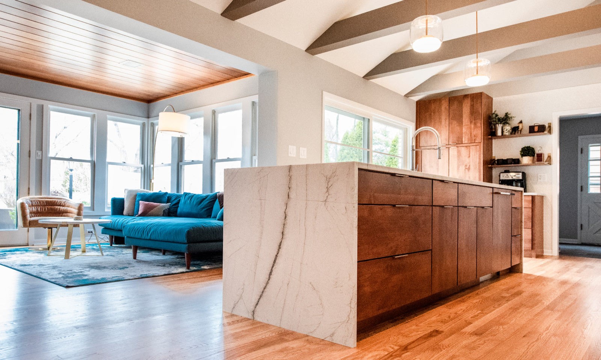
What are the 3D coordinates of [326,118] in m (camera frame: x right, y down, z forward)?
(0.32, -0.75, 5.15)

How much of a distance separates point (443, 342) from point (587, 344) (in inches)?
26.9

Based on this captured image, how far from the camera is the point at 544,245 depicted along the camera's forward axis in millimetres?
5824

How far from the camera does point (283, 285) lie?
7.18 feet

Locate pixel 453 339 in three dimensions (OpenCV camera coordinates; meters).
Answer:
(0.73, 0.77, 2.03)

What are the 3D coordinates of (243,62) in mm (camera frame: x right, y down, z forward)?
(-532, -1108, 3990)

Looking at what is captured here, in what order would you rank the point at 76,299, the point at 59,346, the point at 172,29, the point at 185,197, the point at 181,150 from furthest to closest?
1. the point at 181,150
2. the point at 185,197
3. the point at 172,29
4. the point at 76,299
5. the point at 59,346

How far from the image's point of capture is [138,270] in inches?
151

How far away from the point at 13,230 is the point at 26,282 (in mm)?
3147

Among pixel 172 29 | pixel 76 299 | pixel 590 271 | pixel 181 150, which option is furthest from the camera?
pixel 181 150

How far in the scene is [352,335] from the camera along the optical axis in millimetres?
1913

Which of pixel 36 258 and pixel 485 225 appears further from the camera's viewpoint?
pixel 36 258

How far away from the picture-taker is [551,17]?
4.20 m

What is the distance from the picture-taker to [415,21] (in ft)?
10.1

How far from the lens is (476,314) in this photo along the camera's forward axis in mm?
2527

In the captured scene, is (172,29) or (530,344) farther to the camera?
(172,29)

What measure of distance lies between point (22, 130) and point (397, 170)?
5.74m

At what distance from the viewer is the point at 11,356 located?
1.71 meters

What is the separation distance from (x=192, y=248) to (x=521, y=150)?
184 inches

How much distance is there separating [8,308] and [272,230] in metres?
1.65

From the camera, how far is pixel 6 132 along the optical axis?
5.80 meters

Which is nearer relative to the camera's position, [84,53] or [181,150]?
[84,53]

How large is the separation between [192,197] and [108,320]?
3242 mm
